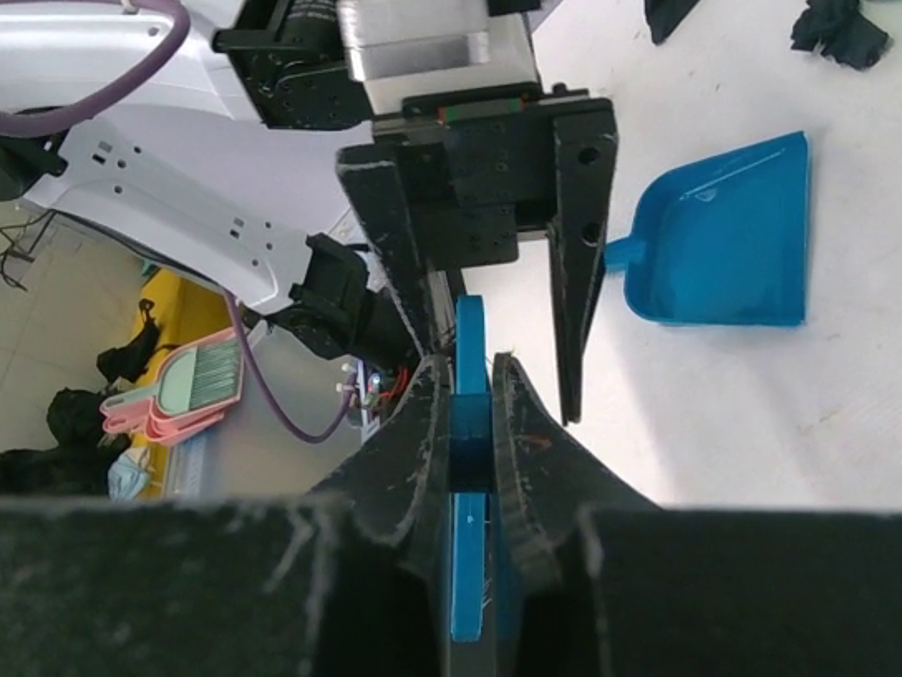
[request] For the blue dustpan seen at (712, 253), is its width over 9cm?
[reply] yes
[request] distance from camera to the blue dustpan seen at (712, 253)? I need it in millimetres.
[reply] around 457mm
